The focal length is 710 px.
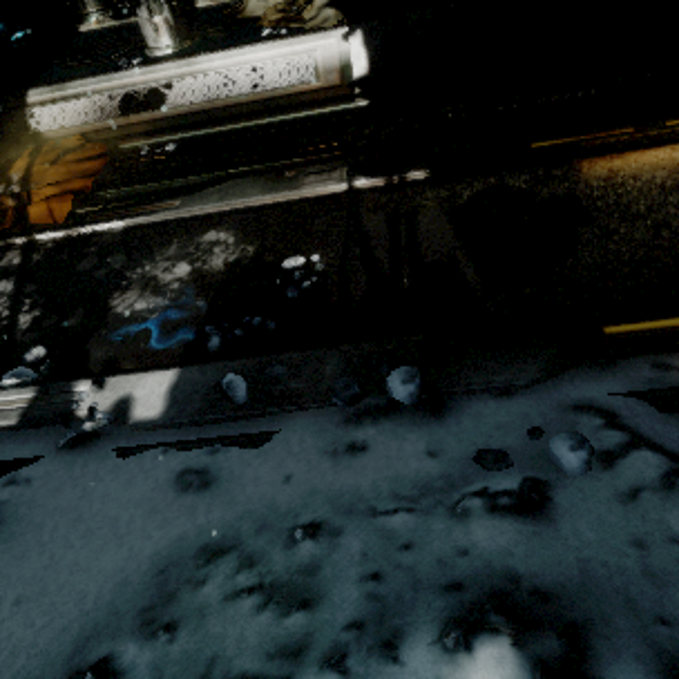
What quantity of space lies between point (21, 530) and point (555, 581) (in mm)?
1871

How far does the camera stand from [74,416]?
10.3 ft

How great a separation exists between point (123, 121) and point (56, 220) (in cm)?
160

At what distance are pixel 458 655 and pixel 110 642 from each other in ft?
3.44

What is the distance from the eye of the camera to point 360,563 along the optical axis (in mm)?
2079

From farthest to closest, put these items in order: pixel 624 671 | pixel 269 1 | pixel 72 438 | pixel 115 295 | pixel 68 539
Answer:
pixel 269 1 → pixel 115 295 → pixel 72 438 → pixel 68 539 → pixel 624 671

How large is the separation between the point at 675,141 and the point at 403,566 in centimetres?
308

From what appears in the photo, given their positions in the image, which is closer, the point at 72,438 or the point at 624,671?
the point at 624,671

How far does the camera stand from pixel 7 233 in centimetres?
472

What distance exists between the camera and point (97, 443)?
9.78 ft

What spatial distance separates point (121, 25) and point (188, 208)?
4020 mm

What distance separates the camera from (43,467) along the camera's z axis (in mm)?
2934

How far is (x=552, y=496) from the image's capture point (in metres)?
2.16

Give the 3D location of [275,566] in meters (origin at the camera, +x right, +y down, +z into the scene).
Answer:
(-0.18, 0.64, 2.16)

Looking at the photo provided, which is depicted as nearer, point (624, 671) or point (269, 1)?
point (624, 671)

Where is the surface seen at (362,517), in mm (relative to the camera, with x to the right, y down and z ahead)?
(71, 530, 2283)

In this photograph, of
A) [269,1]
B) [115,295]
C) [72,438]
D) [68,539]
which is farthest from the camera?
[269,1]

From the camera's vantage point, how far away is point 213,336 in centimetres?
336

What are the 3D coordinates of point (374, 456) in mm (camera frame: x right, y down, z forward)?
(118, 390, 2542)

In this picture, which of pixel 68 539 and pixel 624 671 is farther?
pixel 68 539

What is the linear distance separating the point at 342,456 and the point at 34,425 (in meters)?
1.48

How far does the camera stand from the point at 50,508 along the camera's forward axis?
9.05 feet

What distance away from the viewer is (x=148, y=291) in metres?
3.87
